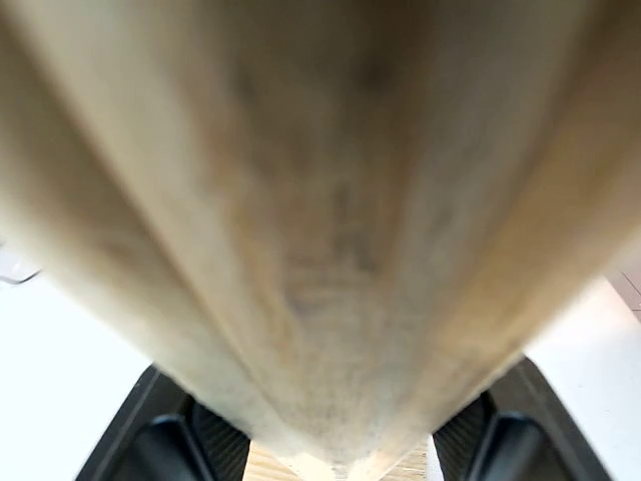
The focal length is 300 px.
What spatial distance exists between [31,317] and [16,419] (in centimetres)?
17.5

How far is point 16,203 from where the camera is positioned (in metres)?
0.067

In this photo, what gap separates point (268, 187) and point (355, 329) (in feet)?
0.094

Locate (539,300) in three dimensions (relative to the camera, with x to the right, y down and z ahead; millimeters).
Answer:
(39, 7, 57)

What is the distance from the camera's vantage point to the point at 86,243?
62 millimetres

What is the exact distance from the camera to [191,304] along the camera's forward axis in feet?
0.181

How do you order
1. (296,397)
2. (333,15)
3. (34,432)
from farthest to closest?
(34,432)
(296,397)
(333,15)

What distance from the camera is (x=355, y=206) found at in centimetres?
4.7

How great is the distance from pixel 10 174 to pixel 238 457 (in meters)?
0.076

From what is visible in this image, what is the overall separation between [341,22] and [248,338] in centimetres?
5.1

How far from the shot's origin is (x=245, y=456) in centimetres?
7.4

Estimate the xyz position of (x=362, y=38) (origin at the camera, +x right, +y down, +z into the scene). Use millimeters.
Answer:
(4, -29, 40)

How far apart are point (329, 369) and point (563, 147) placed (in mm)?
53

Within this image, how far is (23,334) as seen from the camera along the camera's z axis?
0.381 metres

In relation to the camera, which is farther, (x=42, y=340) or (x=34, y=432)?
(x=42, y=340)

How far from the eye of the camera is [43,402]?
0.293 m

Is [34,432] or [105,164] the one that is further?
[34,432]

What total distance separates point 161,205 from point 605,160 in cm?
7.0

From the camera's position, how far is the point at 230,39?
4.1cm

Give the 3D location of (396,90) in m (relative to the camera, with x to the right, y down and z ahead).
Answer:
(0.009, -0.023, 0.042)

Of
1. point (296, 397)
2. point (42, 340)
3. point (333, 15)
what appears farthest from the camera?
point (42, 340)

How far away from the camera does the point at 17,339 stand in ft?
1.227

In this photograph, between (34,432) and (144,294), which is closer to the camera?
(144,294)
